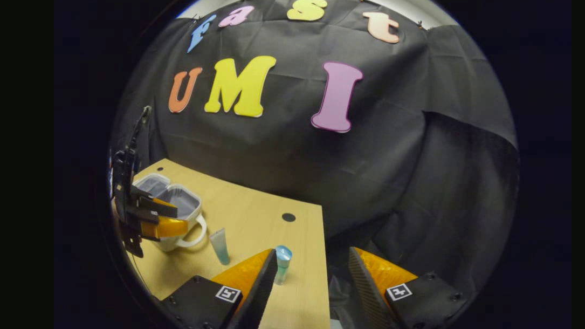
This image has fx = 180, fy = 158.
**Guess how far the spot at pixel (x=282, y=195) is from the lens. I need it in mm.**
Roughly 802 millimetres.

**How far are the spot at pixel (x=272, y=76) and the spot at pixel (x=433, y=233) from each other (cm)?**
Roughly 105.8 centimetres.

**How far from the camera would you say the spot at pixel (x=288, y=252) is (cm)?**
Roughly 28.5 centimetres.

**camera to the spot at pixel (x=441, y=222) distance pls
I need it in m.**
Roughly 0.476 metres.

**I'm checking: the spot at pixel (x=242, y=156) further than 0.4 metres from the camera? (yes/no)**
Yes.

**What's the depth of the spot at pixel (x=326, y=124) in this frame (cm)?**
Roughly 65.4 centimetres.

